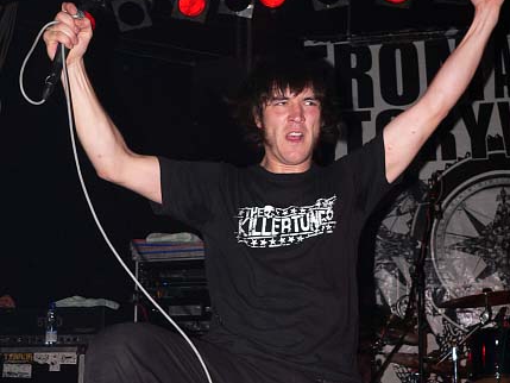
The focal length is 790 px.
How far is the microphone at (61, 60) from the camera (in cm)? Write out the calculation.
Opposite edges: (88, 13), (41, 97)
True size across the line of sight ~ 20.7 cm
Apparent size = sqrt((88 - 41)**2 + (97 - 13)**2) = 96 px
Distance from the camera = focal length * true size / apparent size = 790 * 20.7 / 96 = 170.3 cm
